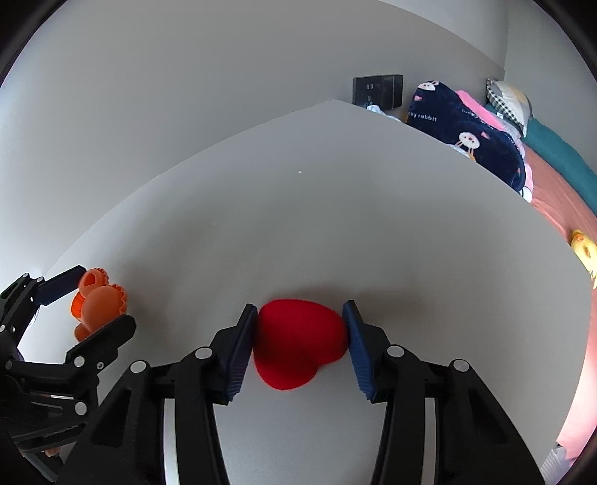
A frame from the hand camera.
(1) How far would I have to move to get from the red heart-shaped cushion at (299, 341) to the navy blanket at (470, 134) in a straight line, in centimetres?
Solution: about 47.3 cm
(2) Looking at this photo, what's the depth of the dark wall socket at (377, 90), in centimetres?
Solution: about 36.1 cm
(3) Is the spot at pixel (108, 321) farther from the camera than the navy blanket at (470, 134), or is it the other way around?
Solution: the navy blanket at (470, 134)
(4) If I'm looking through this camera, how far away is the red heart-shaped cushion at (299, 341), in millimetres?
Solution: about 98 mm
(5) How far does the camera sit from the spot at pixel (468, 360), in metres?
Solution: about 0.099 m
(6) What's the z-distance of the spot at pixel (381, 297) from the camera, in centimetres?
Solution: about 13.1 cm
